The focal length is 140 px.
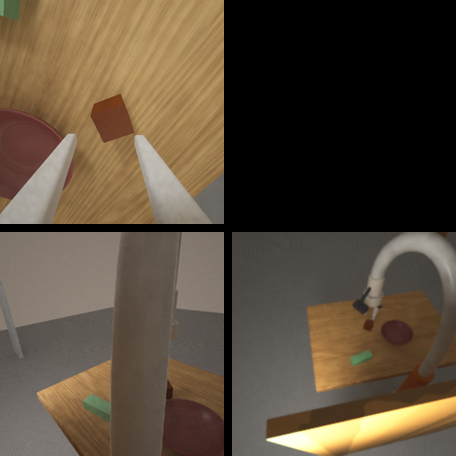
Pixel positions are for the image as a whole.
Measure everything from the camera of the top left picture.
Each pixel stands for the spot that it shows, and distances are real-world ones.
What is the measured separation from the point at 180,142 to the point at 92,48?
0.201 m

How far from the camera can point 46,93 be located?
20.1 centimetres

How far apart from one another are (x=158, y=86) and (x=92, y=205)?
272mm

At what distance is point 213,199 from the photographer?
52.15 inches

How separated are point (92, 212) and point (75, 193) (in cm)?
6.8

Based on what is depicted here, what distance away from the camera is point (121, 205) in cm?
29.9

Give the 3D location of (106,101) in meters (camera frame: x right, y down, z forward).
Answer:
(-0.007, -0.015, 0.197)

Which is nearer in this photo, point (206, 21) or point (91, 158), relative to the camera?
point (206, 21)

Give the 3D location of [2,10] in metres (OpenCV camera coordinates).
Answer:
(-0.111, -0.103, 0.140)

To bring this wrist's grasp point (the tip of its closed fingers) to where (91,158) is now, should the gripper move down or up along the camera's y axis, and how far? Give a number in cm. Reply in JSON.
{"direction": "down", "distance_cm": 6.1}

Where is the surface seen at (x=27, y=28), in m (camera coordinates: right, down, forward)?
(-0.103, -0.101, 0.170)

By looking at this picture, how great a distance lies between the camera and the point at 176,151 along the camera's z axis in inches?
9.72

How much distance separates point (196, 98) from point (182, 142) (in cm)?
7.5

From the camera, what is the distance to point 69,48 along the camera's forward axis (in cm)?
17.9

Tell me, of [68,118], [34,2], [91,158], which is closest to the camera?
[34,2]

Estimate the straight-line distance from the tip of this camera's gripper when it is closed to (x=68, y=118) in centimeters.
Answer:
12.5

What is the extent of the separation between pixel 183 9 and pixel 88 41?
0.116m

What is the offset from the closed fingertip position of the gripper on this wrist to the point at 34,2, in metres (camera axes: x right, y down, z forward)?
(-0.084, -0.146, 0.050)

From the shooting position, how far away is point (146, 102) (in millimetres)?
211

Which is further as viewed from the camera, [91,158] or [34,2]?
[91,158]

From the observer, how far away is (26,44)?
0.176 metres

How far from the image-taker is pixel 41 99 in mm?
205

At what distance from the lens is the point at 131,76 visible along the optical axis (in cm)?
19.5

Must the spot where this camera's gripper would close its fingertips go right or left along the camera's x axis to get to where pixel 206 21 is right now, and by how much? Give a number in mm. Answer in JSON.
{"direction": "right", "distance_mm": 117}

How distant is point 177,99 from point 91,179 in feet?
0.677

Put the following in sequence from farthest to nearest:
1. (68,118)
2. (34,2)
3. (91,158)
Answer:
(91,158), (68,118), (34,2)
